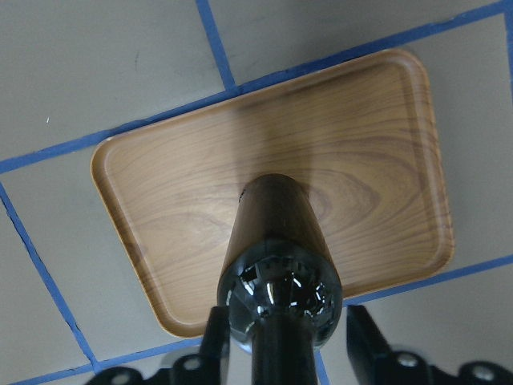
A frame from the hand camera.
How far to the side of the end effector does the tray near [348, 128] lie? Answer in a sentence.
The lateral offset of the tray near [348, 128] from the gripper fingertips is 2.7 inches right.
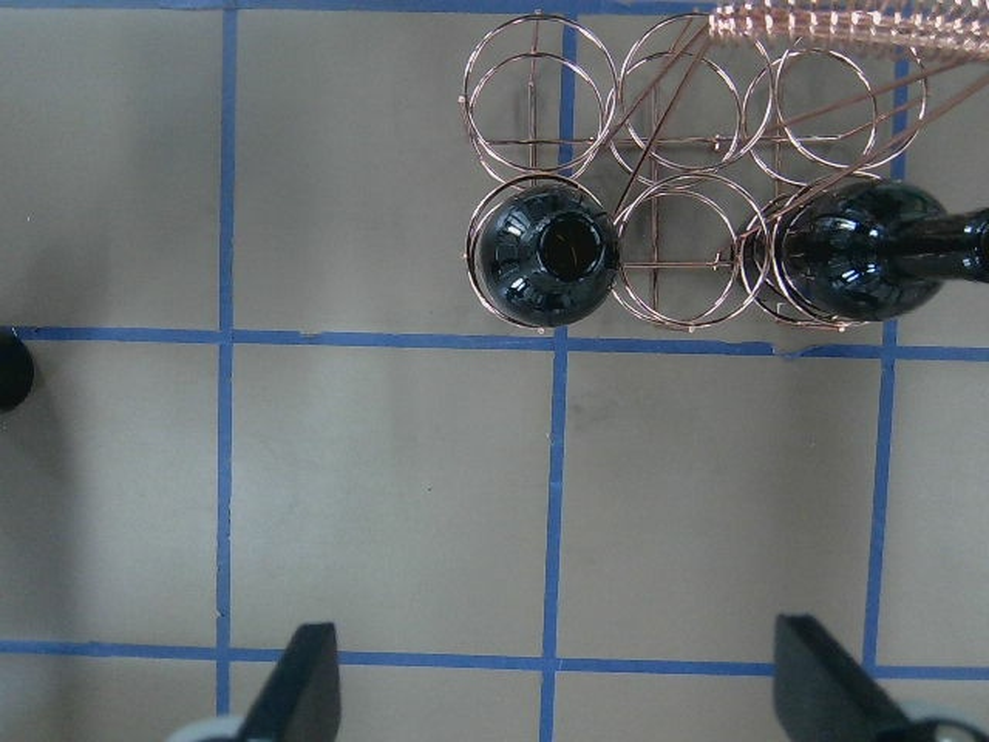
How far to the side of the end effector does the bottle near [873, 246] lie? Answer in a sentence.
The lateral offset of the bottle near [873, 246] from the gripper fingertips is 6.5 inches right.
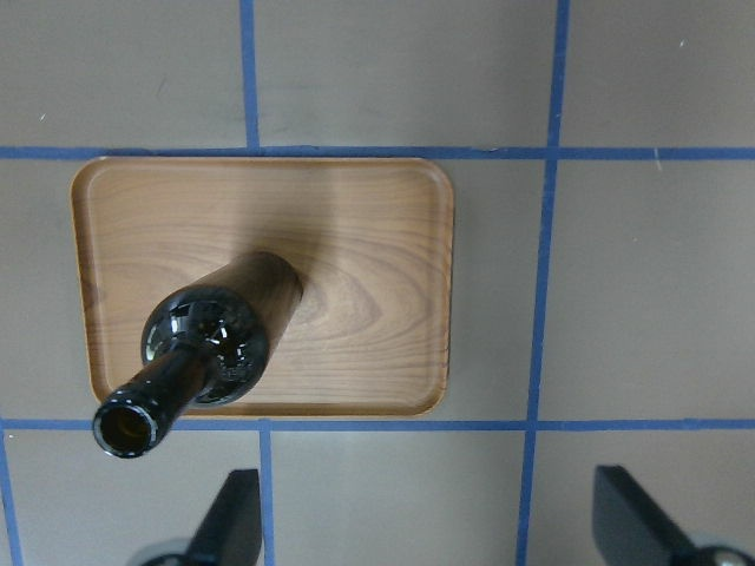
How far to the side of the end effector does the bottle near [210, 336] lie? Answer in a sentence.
The lateral offset of the bottle near [210, 336] from the gripper fingertips is 4.0 inches left.
